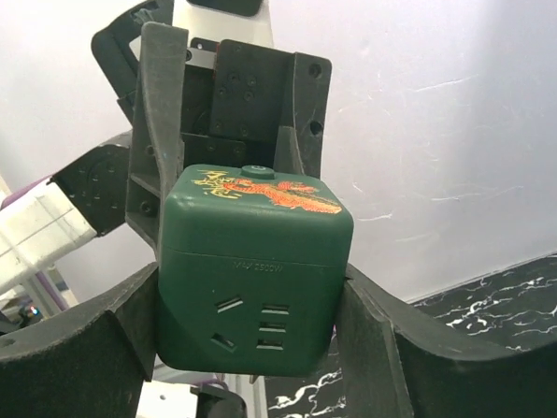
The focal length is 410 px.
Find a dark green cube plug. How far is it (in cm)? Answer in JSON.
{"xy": [256, 222], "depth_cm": 11.4}
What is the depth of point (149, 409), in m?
0.391
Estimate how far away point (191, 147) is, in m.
0.213
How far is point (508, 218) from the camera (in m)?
0.721
